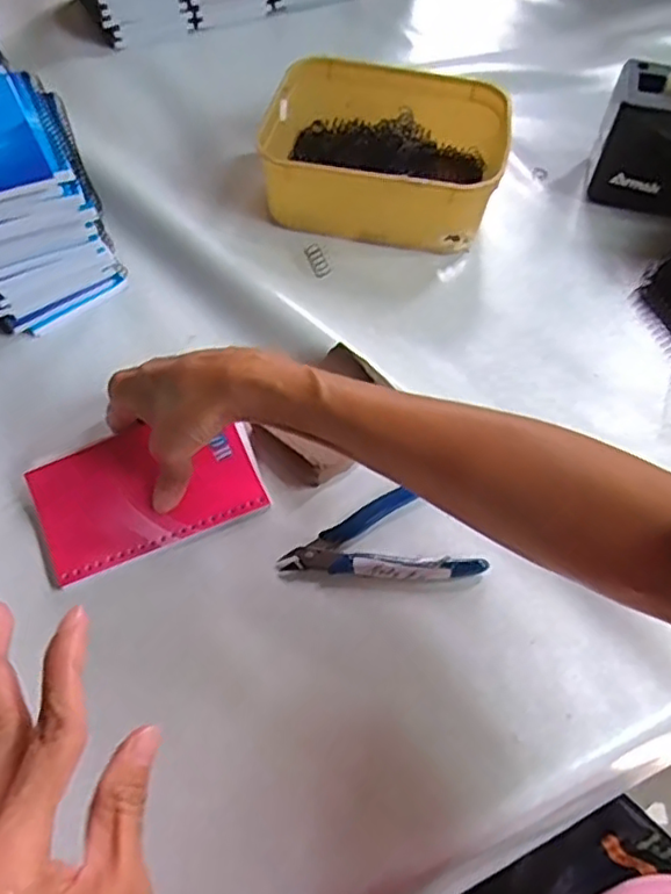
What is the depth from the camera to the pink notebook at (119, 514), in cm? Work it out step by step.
Opposite edges: (39, 531), (252, 448)
Actual size across the line of sight ≈ 14.2 cm
Size in pixels = √((252 - 39)² + (531 - 448)²) = 229 px
Focal length ≈ 700 px
Depth = focal length × actual size / size in pixels = 700 × 14.2 / 229 = 43.4 cm
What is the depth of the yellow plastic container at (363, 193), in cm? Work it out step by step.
Opposite edges: (259, 135), (503, 175)
Actual size across the line of sight ≈ 21.1 cm
Size in pixels = √((503 - 259)² + (175 - 135)²) = 247 px
Depth = focal length × actual size / size in pixels = 700 × 21.1 / 247 = 59.8 cm
